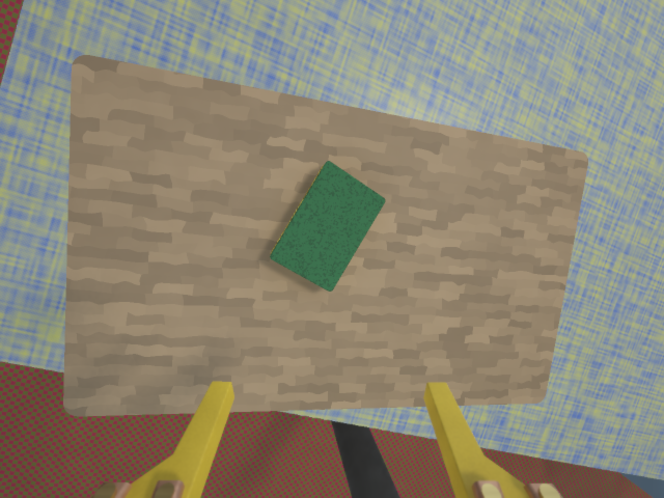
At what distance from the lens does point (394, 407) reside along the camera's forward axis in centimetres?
33.8

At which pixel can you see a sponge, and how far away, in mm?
(327, 226), 273 mm

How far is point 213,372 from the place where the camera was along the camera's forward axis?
0.292 meters

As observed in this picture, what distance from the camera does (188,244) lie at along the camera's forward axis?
0.899 feet

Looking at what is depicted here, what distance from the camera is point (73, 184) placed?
251 mm

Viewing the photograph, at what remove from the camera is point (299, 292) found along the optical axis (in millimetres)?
300

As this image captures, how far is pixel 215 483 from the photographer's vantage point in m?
1.086

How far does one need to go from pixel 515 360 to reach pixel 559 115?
1.008 feet

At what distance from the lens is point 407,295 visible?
1.067ft

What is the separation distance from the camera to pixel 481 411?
365 millimetres

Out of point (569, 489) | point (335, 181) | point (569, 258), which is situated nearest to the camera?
point (335, 181)

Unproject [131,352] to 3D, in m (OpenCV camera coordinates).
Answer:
(-0.195, 0.100, 0.275)

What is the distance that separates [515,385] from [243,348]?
0.347 m

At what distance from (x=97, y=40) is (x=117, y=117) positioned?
0.064 m

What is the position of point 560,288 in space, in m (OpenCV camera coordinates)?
(0.296, 0.052, 0.366)

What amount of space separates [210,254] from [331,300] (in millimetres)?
133

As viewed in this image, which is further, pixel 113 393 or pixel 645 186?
pixel 645 186

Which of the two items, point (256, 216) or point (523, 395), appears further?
point (523, 395)
